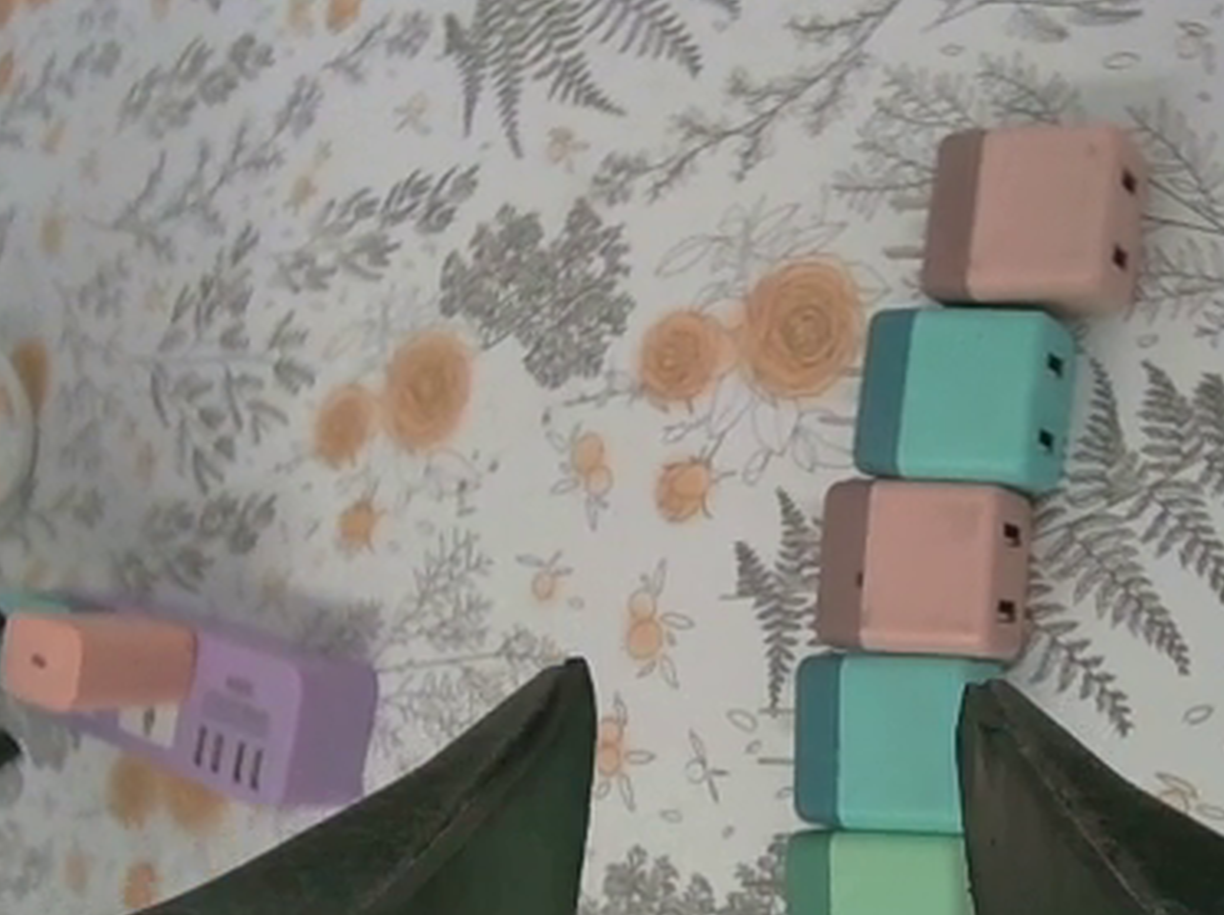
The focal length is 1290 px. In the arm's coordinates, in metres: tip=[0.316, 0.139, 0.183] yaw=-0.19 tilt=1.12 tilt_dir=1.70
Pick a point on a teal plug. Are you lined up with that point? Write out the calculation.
Teal plug: pixel (966, 385)
Spot straight below the gripper: (1197, 722)
Error right in the picture ≈ -0.041 m
Error up in the picture ≈ 0.078 m
Picture right, in the arm's axes = (cos(yaw), sin(yaw)) = (cos(-0.19), sin(-0.19)) = (0.982, -0.189)
Picture up, in the arm's axes = (-sin(yaw), cos(yaw)) = (0.189, 0.982)
Move = error right * picture right + error up * picture up = -0.041 * (0.982, -0.189) + 0.078 * (0.189, 0.982) = (-0.026, 0.084) m
New position = tip + move = (0.316, 0.139) + (-0.026, 0.084) = (0.290, 0.223) m
Length of the move = sqrt((-0.026)^2 + 0.084^2) = 0.088 m
Lined up (within 0.02 m)? 0.088 >= 0.02, so no
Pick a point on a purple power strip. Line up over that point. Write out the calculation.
Purple power strip: pixel (274, 719)
Spot straight below the gripper: (1197, 722)
Error right in the picture ≈ -0.281 m
Error up in the picture ≈ 0.002 m
Picture right, in the arm's axes = (cos(yaw), sin(yaw)) = (cos(-0.19), sin(-0.19)) = (0.982, -0.189)
Picture up, in the arm's axes = (-sin(yaw), cos(yaw)) = (0.189, 0.982)
Move = error right * picture right + error up * picture up = -0.281 * (0.982, -0.189) + 0.002 * (0.189, 0.982) = (-0.276, 0.055) m
New position = tip + move = (0.316, 0.139) + (-0.276, 0.055) = (0.040, 0.194) m
Length of the move = sqrt((-0.276)^2 + 0.055^2) = 0.281 m
Lined up already (within 0.02 m)? 0.281 >= 0.02, so no
